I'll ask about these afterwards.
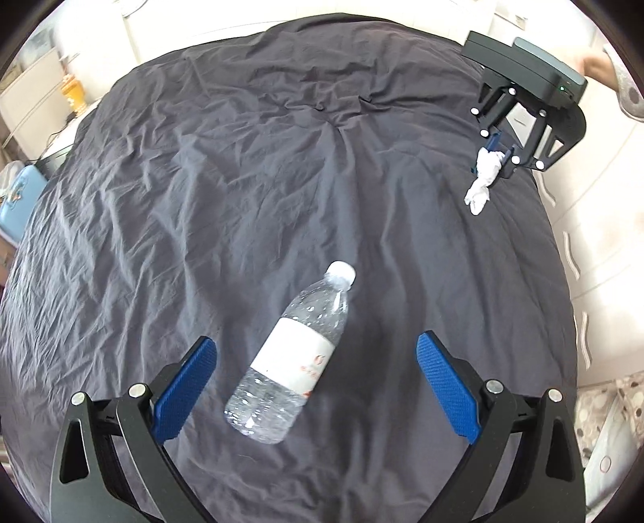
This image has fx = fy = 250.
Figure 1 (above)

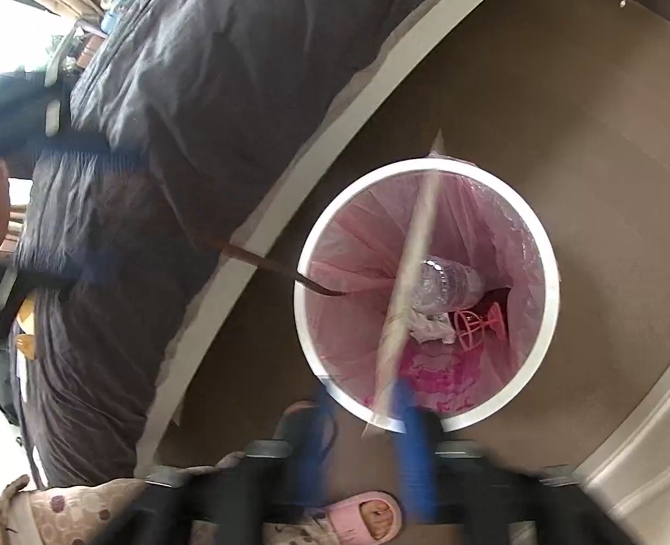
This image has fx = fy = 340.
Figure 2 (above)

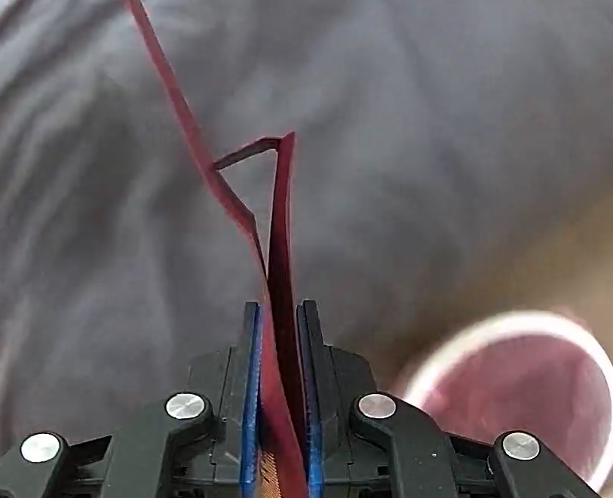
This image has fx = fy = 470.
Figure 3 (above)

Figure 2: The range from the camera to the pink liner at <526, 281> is 12.2 inches.
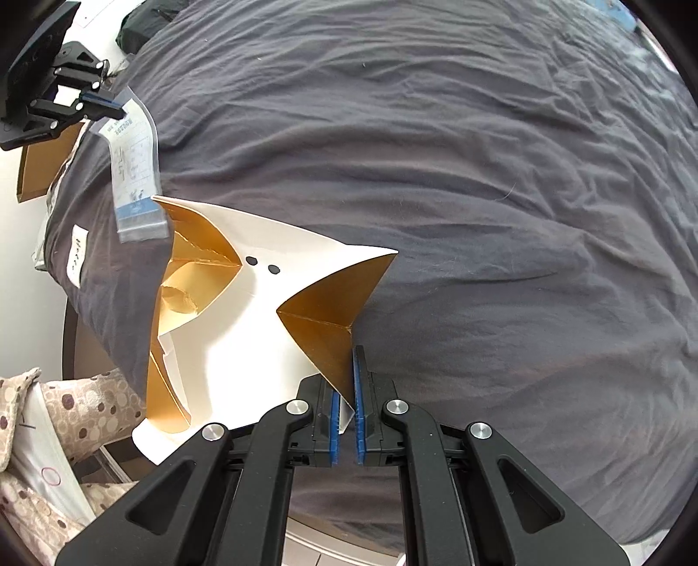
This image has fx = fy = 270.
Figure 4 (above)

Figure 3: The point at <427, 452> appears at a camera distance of 2.7 inches.
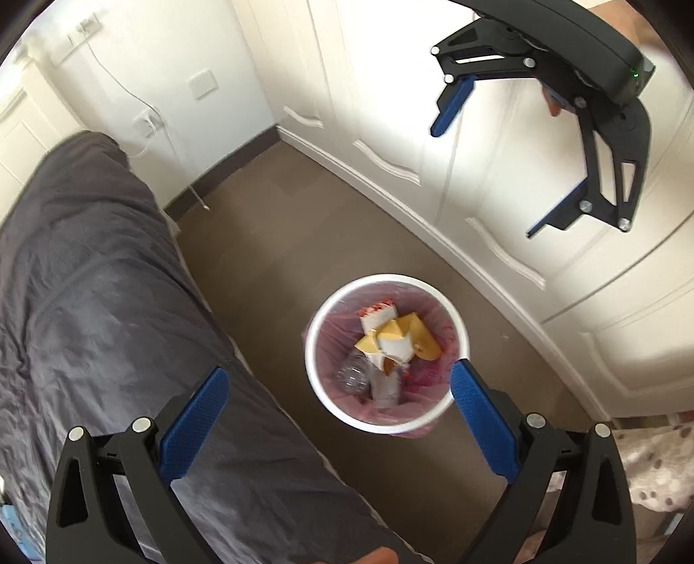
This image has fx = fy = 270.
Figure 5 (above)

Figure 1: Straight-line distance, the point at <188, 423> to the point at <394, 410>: 9.0 inches.
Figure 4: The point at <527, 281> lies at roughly 5.2 inches from the camera.
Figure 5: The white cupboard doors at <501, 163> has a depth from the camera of 14.8 inches.
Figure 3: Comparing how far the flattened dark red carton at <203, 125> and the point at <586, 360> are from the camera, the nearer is the flattened dark red carton at <203, 125>.
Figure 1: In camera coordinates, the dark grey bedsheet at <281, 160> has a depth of 14.7 inches.
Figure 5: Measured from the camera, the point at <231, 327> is 28.4 inches away.
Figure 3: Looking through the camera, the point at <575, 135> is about 9.8 inches away.
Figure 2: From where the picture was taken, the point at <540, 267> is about 10.4 inches away.
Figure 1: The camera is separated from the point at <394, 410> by 8.7 inches.
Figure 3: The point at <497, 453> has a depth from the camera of 2.7 inches.
